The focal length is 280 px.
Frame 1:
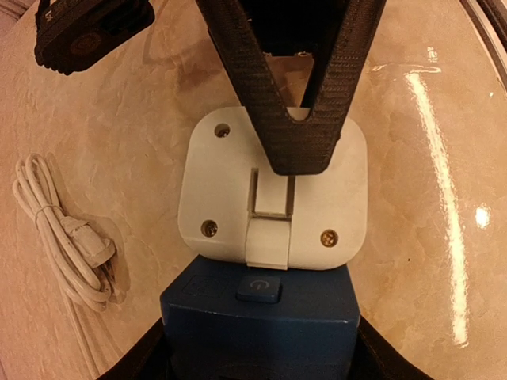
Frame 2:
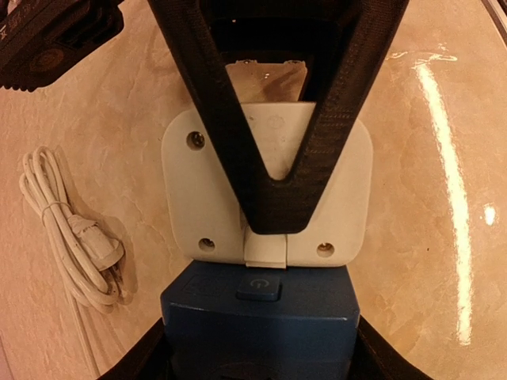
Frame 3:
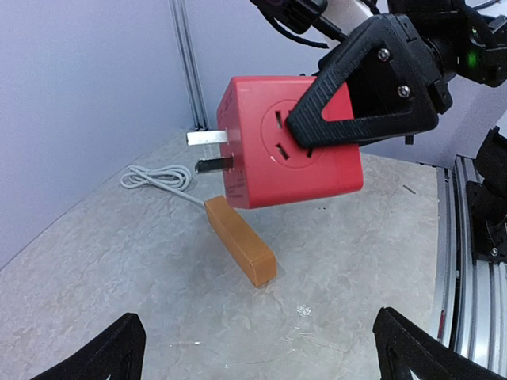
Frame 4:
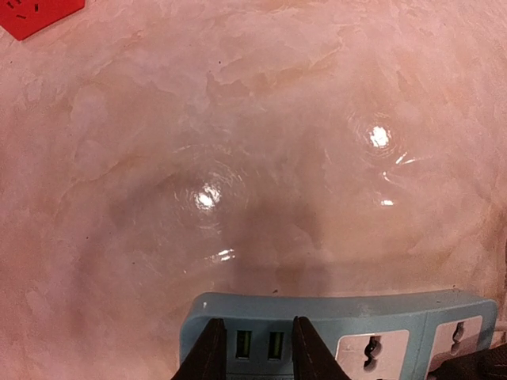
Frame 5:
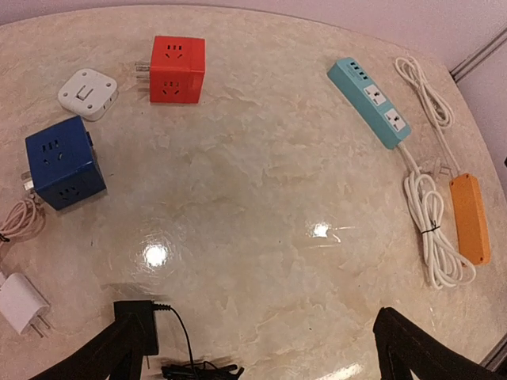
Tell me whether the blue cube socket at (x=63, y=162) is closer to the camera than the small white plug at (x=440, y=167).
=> yes
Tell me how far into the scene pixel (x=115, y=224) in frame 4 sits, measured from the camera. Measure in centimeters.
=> 12.6 cm
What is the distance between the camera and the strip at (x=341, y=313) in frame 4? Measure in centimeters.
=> 10.3 cm
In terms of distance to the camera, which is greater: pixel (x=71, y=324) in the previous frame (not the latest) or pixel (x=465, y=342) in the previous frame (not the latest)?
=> pixel (x=71, y=324) in the previous frame (not the latest)
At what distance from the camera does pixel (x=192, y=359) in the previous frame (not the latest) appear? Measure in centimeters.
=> 6.6 cm
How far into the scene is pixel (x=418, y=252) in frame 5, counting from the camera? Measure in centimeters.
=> 34.7 cm
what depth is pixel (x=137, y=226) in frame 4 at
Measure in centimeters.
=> 12.7 cm
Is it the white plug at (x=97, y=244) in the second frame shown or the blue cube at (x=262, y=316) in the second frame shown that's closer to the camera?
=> the blue cube
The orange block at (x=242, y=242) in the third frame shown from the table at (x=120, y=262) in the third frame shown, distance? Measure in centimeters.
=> 21.5 cm
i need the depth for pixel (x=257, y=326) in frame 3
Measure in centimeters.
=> 29.9 cm
